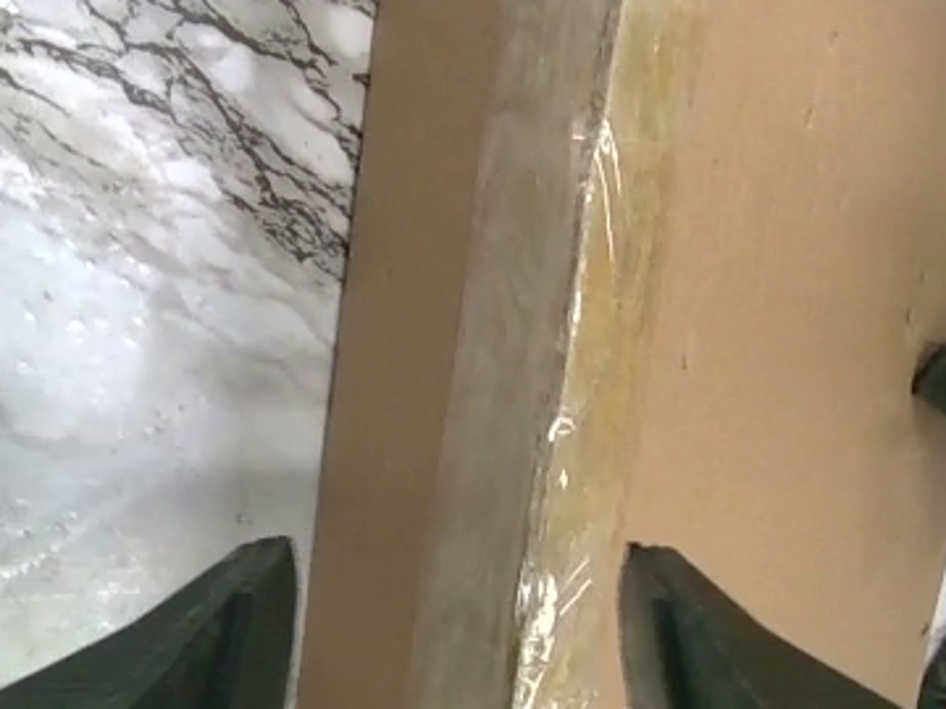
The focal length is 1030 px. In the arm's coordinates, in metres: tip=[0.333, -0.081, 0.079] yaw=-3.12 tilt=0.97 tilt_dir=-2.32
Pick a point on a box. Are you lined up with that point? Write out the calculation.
Box: at (697, 137)
Going straight down, the gripper lands at: (220, 480)
Gap right in the picture ≈ 0.059 m
Gap up in the picture ≈ 0.062 m
Picture right, in the arm's axes = (cos(yaw), sin(yaw)) = (cos(-3.12), sin(-3.12)) = (-1.000, -0.022)
Picture up, in the arm's axes = (-sin(yaw), cos(yaw)) = (0.022, -1.000)
Move = gap right · picture right + gap up · picture up = 0.059 · (-1.000, -0.022) + 0.062 · (0.022, -1.000) = (-0.058, -0.063) m
Target = tip + move = (0.333, -0.081) + (-0.058, -0.063) = (0.275, -0.144) m
Distance to move = √((-0.058)² + (-0.063)²) = 0.086 m
Lined up (within 0.02 m)? 0.086 ≥ 0.02, so no
